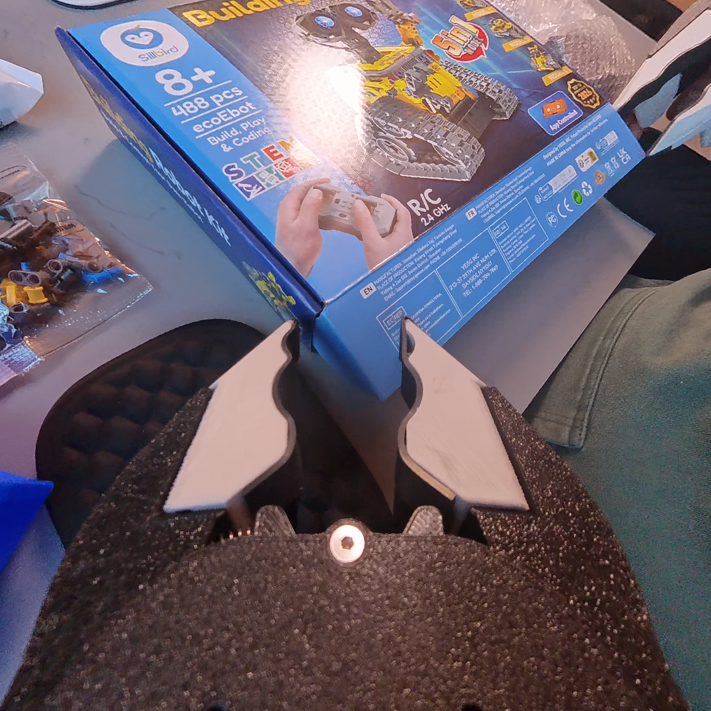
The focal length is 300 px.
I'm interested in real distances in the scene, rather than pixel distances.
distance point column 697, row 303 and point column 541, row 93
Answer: about 18.9 cm
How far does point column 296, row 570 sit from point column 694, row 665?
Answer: about 20.9 cm
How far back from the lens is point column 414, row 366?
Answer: about 10.3 cm
